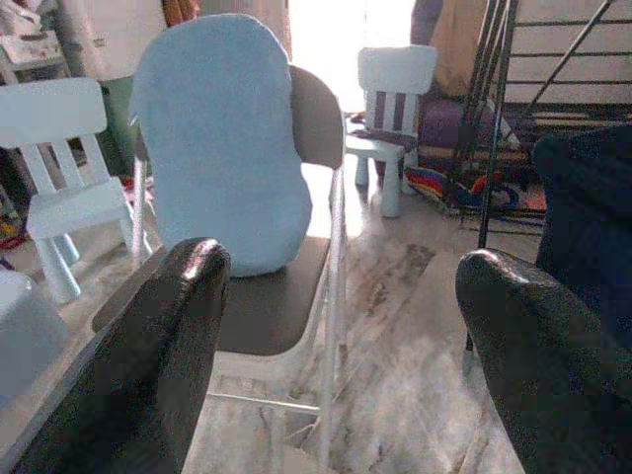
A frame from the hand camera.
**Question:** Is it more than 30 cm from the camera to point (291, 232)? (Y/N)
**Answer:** Y.

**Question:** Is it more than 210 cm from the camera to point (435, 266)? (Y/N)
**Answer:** N.

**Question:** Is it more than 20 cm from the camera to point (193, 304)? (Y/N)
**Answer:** N.

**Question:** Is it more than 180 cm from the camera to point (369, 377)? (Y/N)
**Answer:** N.

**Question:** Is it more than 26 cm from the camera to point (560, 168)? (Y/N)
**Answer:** Y.

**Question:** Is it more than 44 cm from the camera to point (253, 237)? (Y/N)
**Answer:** Y.

